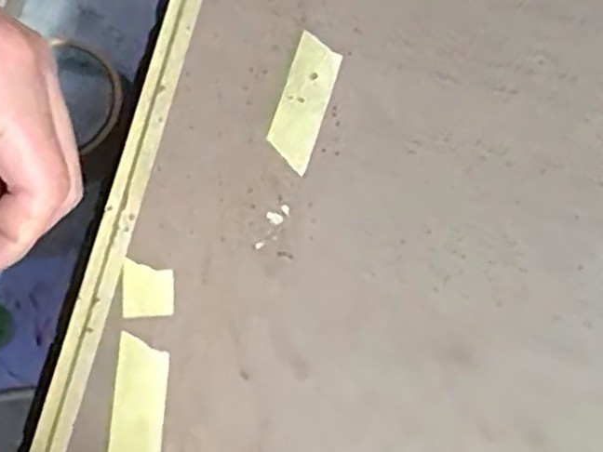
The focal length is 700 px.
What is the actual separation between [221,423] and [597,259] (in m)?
0.17

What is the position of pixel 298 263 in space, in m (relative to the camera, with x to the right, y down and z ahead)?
(-0.001, 0.015, 0.285)

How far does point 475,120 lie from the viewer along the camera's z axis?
0.980ft

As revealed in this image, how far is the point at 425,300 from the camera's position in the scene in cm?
28.1

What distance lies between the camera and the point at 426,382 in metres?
0.27

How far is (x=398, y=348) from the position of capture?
27.7 centimetres

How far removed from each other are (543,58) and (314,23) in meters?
0.10

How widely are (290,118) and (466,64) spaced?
0.271ft

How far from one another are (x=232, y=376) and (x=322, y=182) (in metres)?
0.09

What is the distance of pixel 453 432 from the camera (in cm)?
26.9

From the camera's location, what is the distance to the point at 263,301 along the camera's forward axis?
0.930 ft

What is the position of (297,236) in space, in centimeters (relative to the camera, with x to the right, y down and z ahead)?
(-0.2, 0.4, 28.7)

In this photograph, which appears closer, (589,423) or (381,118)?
(589,423)

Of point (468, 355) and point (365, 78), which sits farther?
point (365, 78)

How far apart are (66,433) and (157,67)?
0.509 ft

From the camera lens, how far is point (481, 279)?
28.1cm

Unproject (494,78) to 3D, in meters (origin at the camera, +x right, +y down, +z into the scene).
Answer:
(0.085, -0.065, 0.304)

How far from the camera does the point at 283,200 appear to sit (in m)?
0.29

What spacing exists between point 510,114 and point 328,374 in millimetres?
135

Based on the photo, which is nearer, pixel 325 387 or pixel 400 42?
pixel 325 387

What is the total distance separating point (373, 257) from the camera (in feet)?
0.94
